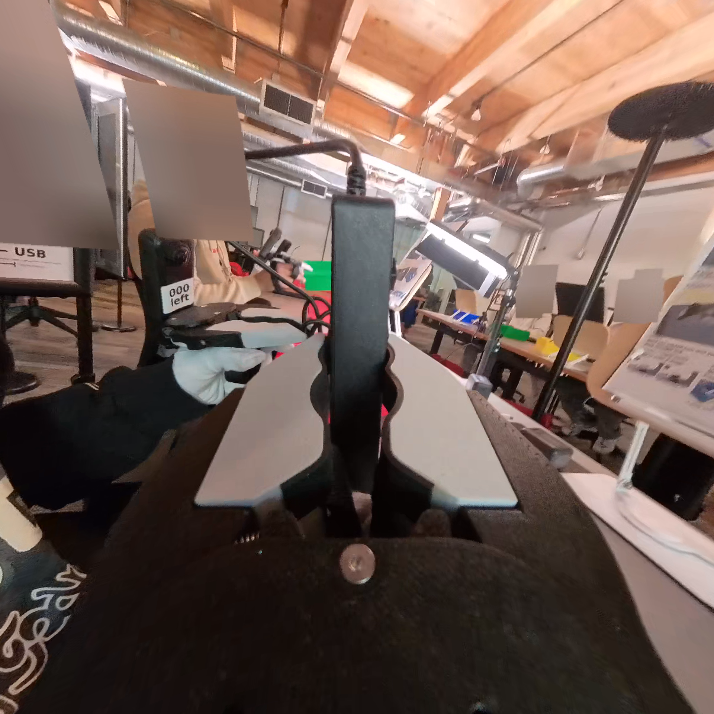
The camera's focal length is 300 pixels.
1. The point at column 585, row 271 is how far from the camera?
Approximately 15.6 feet.
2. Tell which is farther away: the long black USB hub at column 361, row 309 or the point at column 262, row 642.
The long black USB hub at column 361, row 309 is deeper.
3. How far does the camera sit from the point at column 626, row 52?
9.0 feet, roughly.
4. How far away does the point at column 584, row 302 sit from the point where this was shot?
4.8 feet, roughly.
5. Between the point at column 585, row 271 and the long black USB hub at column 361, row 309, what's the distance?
19.8 feet
